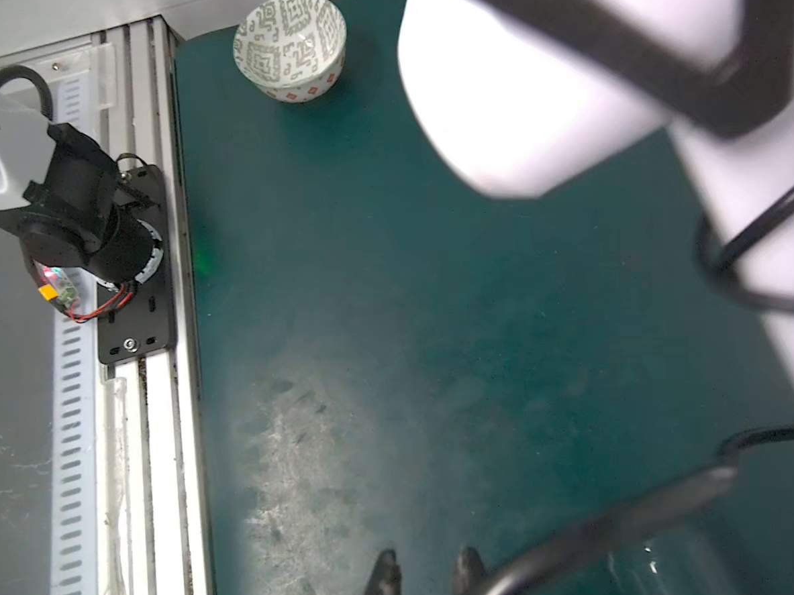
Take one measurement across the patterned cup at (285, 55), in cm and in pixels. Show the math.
Actual size ≈ 11.6 cm
Endpoints: (258, 86), (331, 3)
Size in the image = √((331 − 258)² + (86 − 3)²) = 111 px
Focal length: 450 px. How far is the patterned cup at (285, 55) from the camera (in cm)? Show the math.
Distance = focal length × actual size ÷ size in the image = 450 × 11.6 ÷ 111 = 47.0 cm
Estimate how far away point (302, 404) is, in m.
0.419
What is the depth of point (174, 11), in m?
0.573
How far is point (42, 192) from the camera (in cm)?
30.8
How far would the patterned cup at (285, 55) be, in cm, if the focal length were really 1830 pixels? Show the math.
Distance = focal length × actual size ÷ size in the image = 1830 × 11.6 ÷ 111 = 191.2 cm
